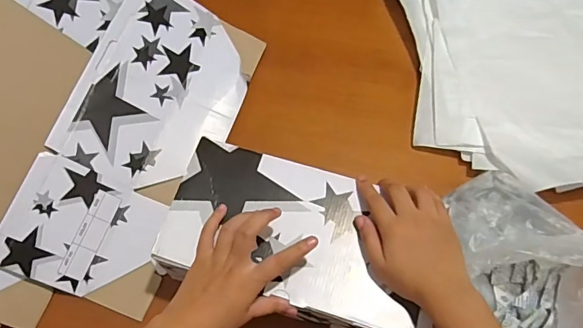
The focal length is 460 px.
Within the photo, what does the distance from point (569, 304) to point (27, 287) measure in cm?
59.5

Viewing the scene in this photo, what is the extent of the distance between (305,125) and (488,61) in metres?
0.27

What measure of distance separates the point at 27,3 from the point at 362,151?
0.45 m

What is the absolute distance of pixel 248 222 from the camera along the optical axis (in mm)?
434

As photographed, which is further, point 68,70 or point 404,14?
point 404,14

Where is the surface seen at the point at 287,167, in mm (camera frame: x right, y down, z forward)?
(-6, 4, 513)

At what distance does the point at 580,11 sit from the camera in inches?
27.89

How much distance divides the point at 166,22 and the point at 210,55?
73 millimetres

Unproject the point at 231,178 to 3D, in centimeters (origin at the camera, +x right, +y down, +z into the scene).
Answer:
(-6.7, 1.6, 50.3)

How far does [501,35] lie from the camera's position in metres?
0.70

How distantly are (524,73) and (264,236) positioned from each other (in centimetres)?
43.7

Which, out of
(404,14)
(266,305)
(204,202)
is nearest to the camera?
(266,305)

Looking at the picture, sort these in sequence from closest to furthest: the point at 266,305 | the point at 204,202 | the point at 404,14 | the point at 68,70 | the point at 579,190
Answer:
1. the point at 266,305
2. the point at 204,202
3. the point at 68,70
4. the point at 579,190
5. the point at 404,14

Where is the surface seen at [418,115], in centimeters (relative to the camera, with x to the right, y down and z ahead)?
(17.0, -6.6, 64.8)

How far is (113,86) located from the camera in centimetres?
58.0

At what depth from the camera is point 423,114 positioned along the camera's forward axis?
2.116 ft

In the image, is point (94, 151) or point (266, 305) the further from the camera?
point (94, 151)

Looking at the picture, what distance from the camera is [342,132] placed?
641 millimetres

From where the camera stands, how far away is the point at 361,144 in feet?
2.09

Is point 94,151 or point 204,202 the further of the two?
point 94,151

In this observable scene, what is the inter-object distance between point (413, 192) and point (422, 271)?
9.2cm

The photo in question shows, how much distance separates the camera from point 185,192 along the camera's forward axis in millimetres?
494

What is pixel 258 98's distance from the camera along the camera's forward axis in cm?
65.2
